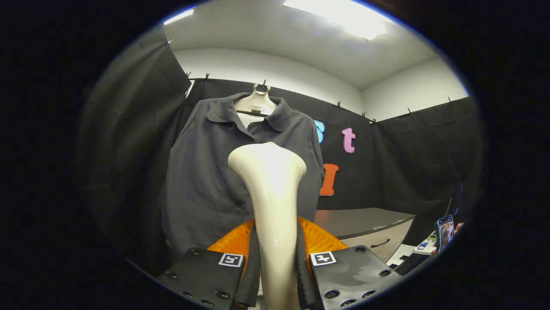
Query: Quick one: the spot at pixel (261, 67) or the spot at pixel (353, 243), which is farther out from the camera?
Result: spot at pixel (261, 67)
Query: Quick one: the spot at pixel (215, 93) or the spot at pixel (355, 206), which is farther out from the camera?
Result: spot at pixel (355, 206)
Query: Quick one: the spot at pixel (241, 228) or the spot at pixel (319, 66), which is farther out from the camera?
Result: spot at pixel (319, 66)
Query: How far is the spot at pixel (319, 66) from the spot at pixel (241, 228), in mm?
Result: 2953
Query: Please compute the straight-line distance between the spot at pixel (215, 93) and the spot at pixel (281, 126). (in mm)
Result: 1017
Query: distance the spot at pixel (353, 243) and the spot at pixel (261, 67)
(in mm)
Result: 2496
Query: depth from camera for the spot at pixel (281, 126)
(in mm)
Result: 408
